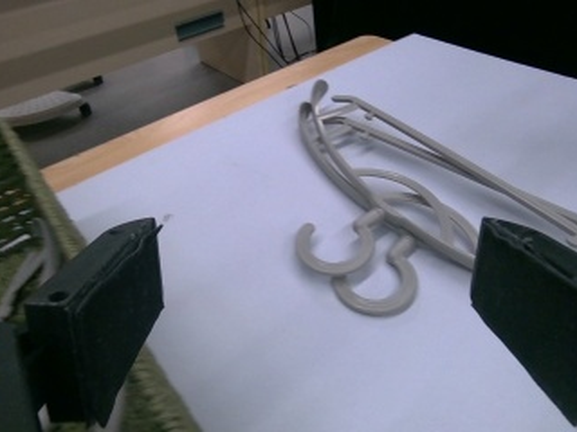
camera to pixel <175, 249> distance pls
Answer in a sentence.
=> The z-distance from the camera to pixel <175, 249> is 34.5 centimetres.
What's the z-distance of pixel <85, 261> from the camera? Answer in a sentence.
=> In this image, the depth of pixel <85, 261> is roughly 7.5 centimetres.
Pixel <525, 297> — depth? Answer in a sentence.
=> The distance between the lens and pixel <525, 297> is 8.1 centimetres.
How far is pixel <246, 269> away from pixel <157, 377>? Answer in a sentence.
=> The distance from pixel <246, 269> to pixel <157, 377> is 18.5 centimetres.
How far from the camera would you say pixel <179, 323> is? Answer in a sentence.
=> The camera is separated from pixel <179, 323> by 29.1 centimetres.
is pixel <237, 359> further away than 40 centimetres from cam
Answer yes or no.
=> no
